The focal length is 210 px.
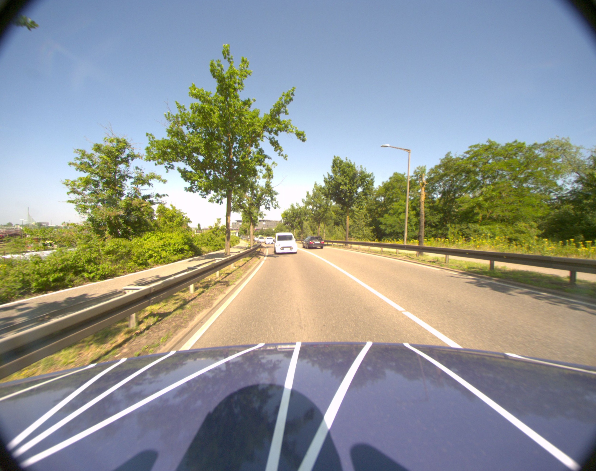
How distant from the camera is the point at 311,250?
69.7 ft

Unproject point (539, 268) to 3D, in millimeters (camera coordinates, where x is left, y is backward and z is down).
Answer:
(-6273, -5455, 793)

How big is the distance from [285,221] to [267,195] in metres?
34.6

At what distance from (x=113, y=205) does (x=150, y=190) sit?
2258mm

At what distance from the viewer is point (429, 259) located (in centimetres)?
1143

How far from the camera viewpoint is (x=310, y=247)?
2150 cm

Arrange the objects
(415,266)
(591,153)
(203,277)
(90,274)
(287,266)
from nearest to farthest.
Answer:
(203,277) < (90,274) < (415,266) < (287,266) < (591,153)

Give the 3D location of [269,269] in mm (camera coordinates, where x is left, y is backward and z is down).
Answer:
(1427, -10126, 1546)

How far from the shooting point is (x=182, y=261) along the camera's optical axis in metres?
12.2

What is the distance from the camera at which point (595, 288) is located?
540cm

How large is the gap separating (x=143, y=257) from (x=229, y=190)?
4.82 m

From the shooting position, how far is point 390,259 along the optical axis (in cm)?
1212

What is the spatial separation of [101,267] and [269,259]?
8.65 m

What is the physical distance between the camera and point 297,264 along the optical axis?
38.0 feet

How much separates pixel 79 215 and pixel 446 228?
100 feet

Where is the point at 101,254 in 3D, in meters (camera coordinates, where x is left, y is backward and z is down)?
(6.88, -7.28, 0.60)

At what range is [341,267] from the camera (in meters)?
10.1

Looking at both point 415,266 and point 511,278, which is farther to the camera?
point 415,266

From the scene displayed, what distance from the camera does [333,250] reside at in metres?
21.0

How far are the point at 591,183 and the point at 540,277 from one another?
23.0 metres

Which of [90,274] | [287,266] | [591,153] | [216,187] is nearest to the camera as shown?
[90,274]

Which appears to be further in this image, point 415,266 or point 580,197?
point 580,197

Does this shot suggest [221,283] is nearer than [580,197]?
Yes
